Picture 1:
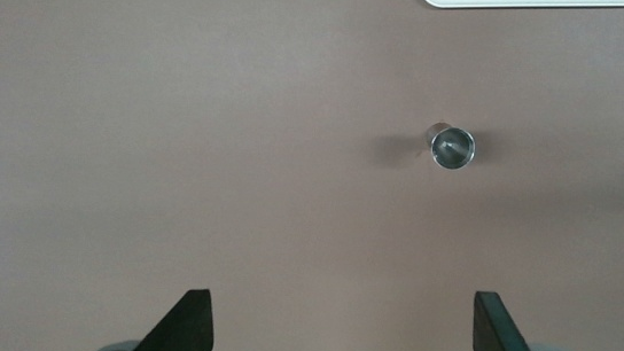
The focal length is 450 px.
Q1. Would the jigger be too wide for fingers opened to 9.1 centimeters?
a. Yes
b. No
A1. b.

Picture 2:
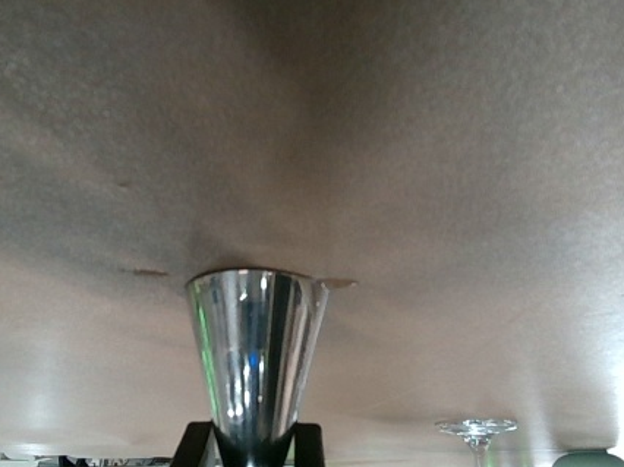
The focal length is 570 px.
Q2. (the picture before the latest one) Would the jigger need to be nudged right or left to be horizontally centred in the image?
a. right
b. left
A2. b.

